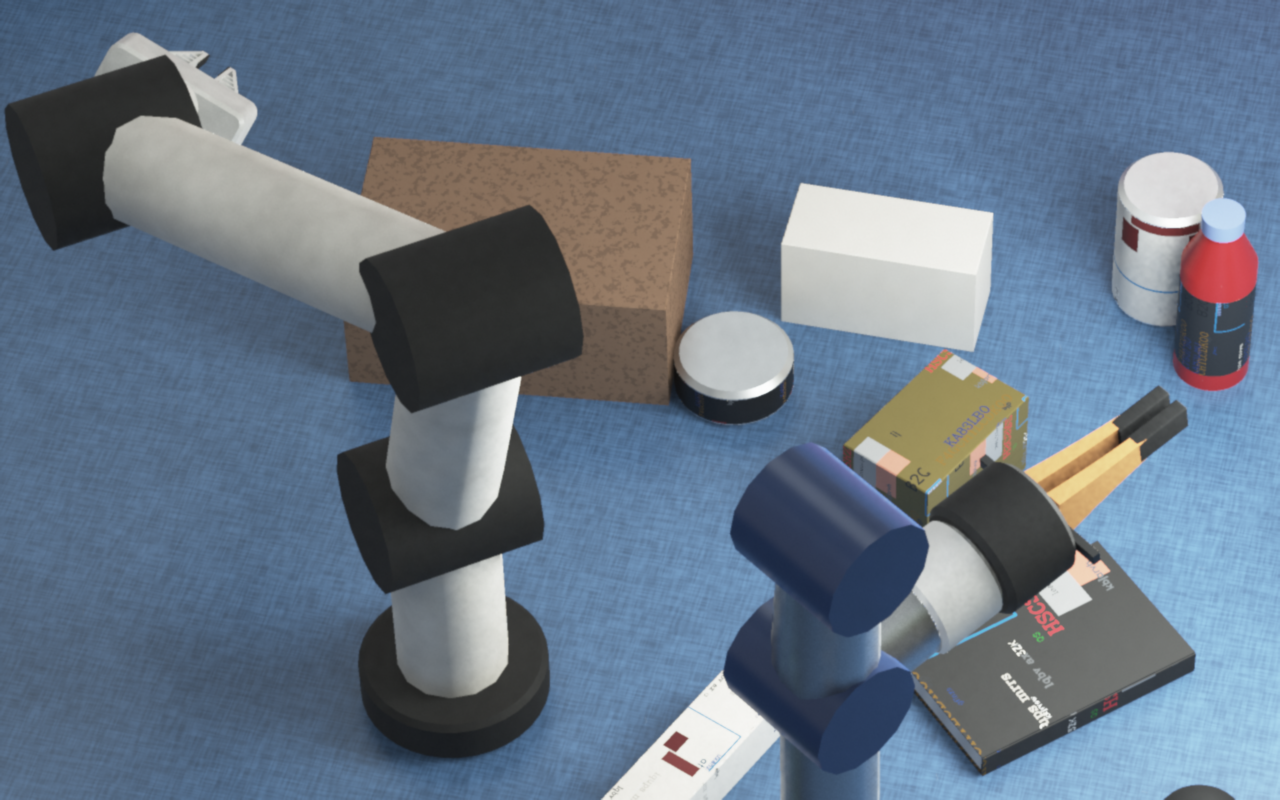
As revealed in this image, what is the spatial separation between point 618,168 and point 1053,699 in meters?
0.52

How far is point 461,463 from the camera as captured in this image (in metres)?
3.14

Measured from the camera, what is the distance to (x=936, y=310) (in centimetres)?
359.0

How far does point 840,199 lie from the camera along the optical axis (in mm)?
3605

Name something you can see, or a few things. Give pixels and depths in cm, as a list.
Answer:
- can [1157, 231]: 355.0 cm

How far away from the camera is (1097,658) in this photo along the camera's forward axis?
3.40 meters

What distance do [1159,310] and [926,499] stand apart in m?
0.28

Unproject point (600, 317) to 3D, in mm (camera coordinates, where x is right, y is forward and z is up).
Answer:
(-28, 3525, 58)

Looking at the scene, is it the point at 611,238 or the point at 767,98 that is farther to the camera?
the point at 767,98

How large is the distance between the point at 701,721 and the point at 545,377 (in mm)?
345

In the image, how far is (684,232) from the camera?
11.826 ft

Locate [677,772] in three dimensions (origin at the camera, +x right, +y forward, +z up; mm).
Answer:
(25, 3316, -244)

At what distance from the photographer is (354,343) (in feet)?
11.74

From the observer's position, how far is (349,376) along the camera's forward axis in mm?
3604

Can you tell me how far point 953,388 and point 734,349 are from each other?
174 mm

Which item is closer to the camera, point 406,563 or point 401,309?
point 401,309

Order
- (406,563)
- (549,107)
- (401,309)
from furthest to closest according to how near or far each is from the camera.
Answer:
(549,107), (406,563), (401,309)

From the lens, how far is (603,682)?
341.7 cm
